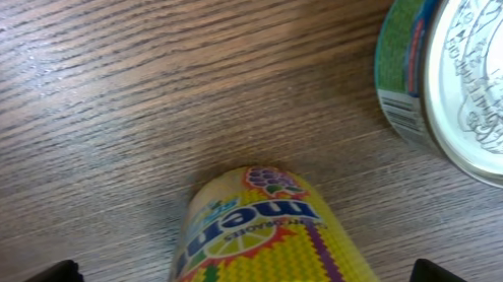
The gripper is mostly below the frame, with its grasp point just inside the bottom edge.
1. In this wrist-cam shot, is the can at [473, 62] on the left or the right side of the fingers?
Right.
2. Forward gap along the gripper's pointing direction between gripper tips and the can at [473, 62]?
Approximately 0.7 inches.
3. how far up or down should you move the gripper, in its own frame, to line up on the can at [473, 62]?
2.3 inches up.
